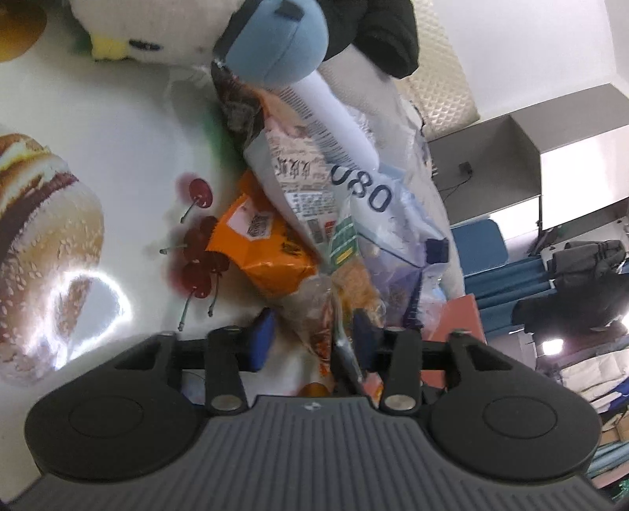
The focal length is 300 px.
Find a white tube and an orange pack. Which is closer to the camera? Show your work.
White tube: at (334, 117), depth ≈ 27.4 cm
Orange pack: at (259, 251), depth ≈ 13.5 cm
Comparison: 13.5 < 27.4
Closer: orange pack
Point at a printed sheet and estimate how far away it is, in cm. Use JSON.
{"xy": [98, 137], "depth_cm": 10.9}
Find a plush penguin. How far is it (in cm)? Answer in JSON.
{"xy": [196, 28], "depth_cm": 10.4}
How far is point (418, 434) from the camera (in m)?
0.047
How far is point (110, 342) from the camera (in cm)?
9.3
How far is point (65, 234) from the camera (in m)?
0.088
